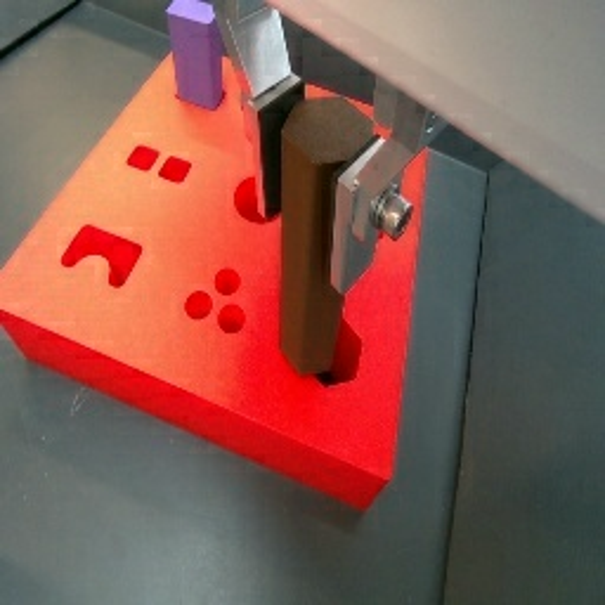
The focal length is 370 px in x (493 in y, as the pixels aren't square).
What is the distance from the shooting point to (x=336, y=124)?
5.10 inches

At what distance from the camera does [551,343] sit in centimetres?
22.8

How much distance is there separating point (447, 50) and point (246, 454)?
0.634 ft

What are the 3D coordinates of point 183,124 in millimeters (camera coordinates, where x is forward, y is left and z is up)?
(278, 85, 101)

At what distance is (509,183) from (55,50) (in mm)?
471

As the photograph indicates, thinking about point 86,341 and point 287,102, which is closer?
point 287,102

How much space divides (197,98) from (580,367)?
11.47 inches

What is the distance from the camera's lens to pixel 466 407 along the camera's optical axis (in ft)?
0.806

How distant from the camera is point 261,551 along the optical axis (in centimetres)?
20.3

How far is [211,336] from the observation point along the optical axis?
0.659ft

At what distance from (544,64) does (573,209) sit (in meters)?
0.270

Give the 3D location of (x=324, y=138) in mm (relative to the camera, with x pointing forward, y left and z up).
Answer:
(125, -10, 42)

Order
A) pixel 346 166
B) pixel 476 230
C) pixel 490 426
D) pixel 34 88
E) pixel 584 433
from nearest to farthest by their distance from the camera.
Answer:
pixel 346 166
pixel 584 433
pixel 490 426
pixel 476 230
pixel 34 88

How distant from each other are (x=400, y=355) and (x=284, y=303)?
77 mm

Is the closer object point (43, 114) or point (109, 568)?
point (109, 568)

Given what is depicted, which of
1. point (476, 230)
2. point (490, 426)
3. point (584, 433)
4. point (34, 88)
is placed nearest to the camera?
point (584, 433)

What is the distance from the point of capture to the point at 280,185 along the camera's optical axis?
0.151 m

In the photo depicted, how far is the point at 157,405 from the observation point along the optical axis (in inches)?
8.47

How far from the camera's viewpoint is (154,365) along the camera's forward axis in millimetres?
191

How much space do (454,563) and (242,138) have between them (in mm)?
250

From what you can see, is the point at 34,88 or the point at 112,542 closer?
the point at 112,542

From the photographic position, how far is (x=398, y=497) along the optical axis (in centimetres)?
22.2

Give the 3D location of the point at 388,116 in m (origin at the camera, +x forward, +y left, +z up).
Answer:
(0.108, -0.027, 0.041)
